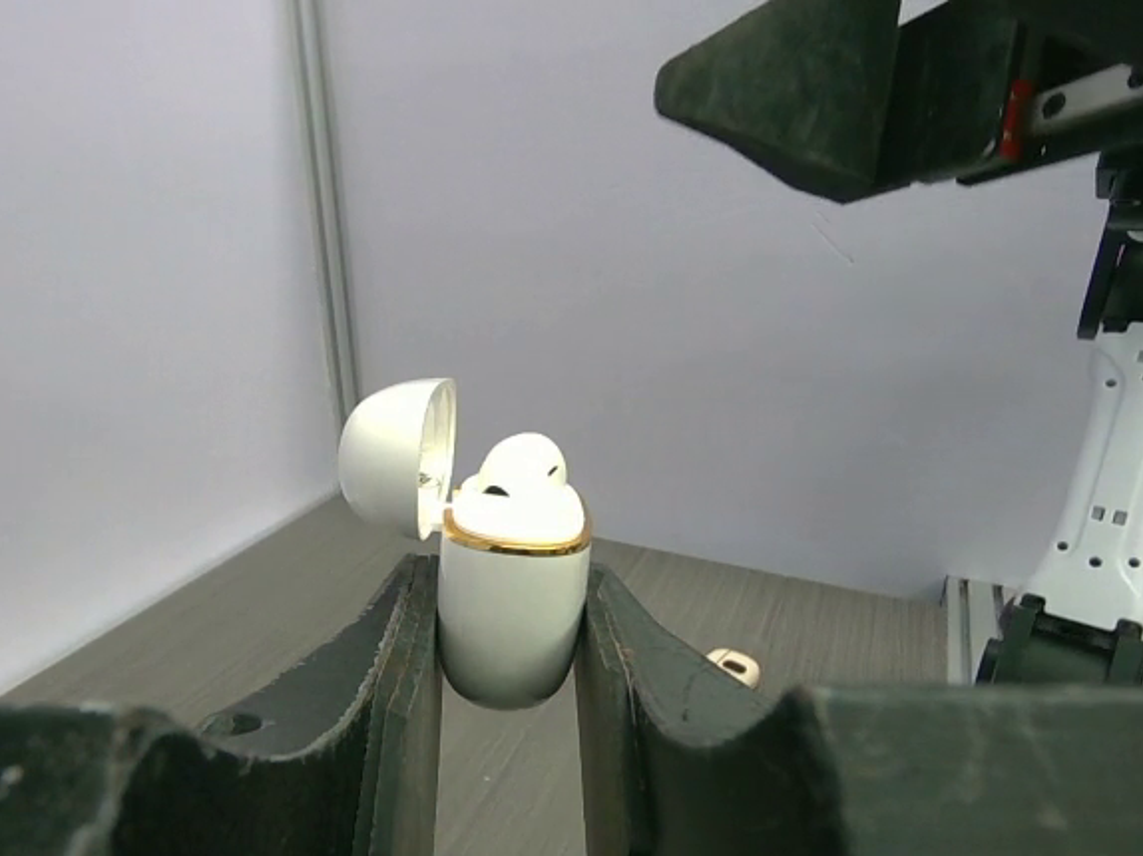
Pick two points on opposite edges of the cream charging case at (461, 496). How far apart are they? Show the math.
Actual span ~ 5.8 cm
Opposite edges: (398, 384), (564, 677)
Apparent span = sqrt((564 - 398)**2 + (677 - 384)**2) = 337 px
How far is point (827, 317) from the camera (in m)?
0.729
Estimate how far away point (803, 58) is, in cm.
21.8
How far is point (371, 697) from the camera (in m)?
0.082
